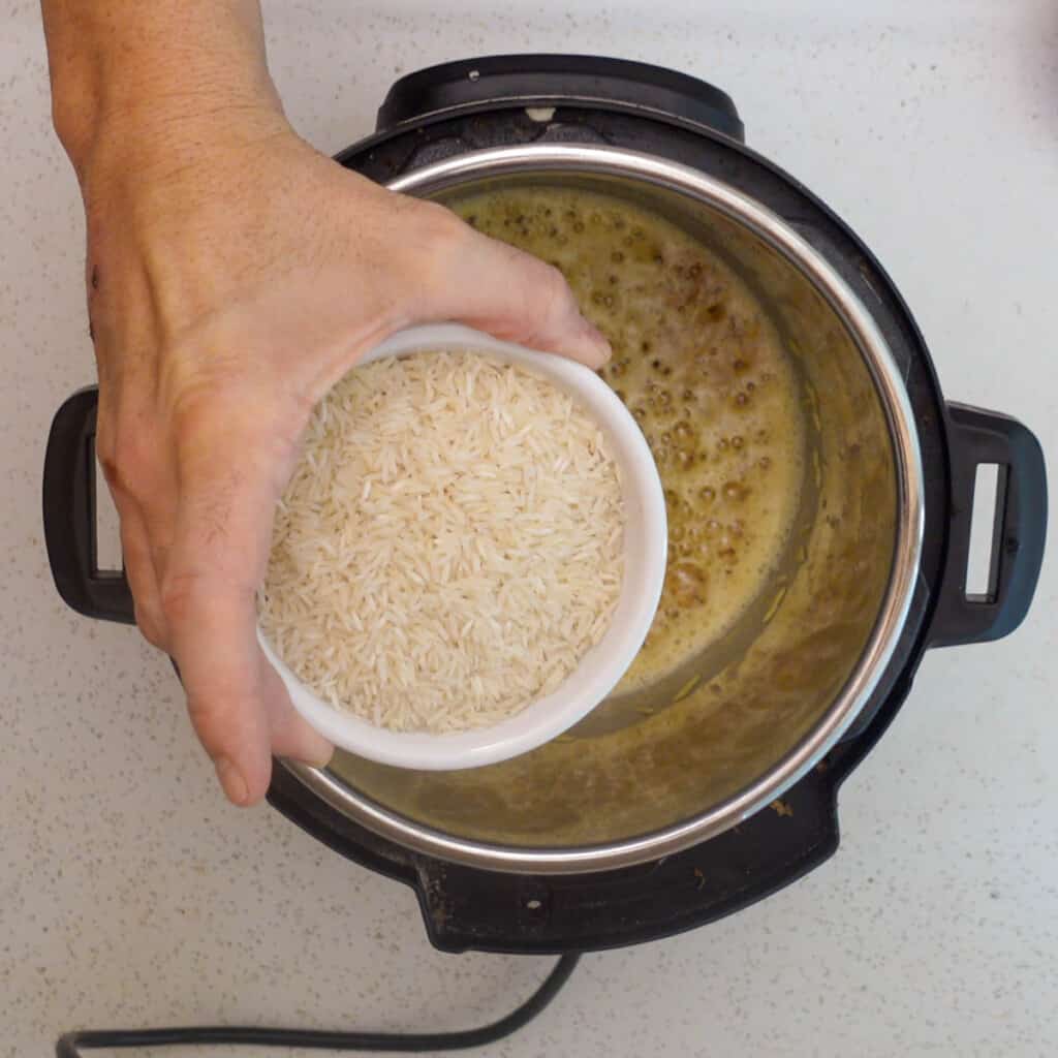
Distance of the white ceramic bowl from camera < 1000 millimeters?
Yes
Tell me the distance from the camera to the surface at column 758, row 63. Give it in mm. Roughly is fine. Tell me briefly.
580 millimeters from the camera.
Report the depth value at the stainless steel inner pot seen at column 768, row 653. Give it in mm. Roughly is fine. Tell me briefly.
Roughly 575 millimeters.
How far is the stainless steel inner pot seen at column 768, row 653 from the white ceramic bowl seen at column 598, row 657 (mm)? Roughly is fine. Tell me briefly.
Roughly 92 millimeters.
